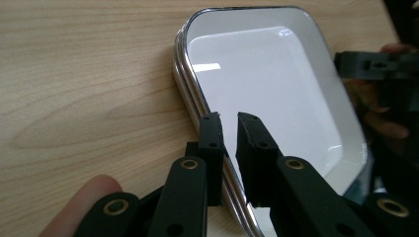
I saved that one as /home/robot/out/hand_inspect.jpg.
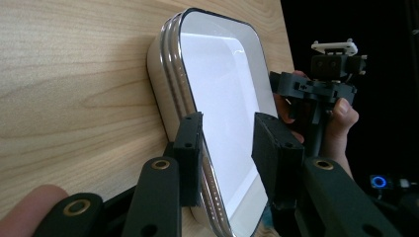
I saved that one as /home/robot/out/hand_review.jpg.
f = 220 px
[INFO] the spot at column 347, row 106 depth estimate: 24.1 centimeters.
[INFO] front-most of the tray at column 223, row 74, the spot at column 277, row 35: The tray at column 223, row 74.
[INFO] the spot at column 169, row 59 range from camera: 11.6 centimeters.
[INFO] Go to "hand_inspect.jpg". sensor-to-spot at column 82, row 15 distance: 11.7 centimeters.
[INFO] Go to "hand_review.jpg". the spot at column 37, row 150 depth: 7.8 centimeters.
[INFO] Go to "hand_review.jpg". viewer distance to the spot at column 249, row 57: 23.3 centimeters.
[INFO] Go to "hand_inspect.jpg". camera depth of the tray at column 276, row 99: 18.2 centimeters.
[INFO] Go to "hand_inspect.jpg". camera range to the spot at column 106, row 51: 12.0 centimeters.
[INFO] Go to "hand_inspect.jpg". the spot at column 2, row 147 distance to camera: 8.9 centimeters.
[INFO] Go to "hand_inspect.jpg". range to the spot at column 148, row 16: 14.0 centimeters.
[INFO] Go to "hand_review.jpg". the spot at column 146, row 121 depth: 12.5 centimeters.
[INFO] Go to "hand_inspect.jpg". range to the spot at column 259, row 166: 7.3 centimeters.
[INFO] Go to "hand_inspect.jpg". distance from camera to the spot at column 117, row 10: 12.9 centimeters.
